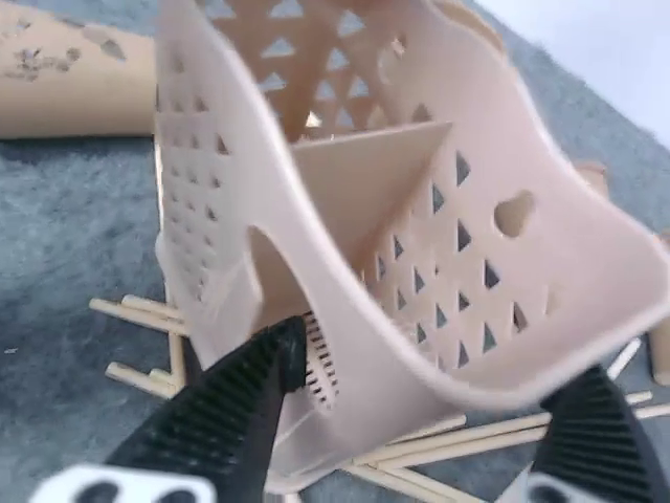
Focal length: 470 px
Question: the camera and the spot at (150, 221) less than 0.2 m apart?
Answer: no

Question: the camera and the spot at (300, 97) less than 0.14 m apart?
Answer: no

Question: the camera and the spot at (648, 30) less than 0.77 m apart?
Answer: yes

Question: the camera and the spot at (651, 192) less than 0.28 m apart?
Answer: no

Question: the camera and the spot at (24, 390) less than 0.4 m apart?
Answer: yes

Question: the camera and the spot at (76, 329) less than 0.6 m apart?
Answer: yes

